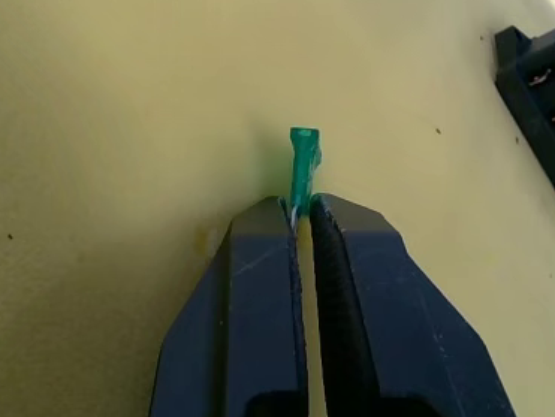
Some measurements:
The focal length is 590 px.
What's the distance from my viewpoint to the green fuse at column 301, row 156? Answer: About 4.1in
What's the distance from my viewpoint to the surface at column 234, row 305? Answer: About 2.7in
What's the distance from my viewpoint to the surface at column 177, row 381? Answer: About 2.4in
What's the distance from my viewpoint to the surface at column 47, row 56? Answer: About 3.3in
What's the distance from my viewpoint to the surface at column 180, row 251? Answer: About 3.5in
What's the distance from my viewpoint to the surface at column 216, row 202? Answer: About 3.8in
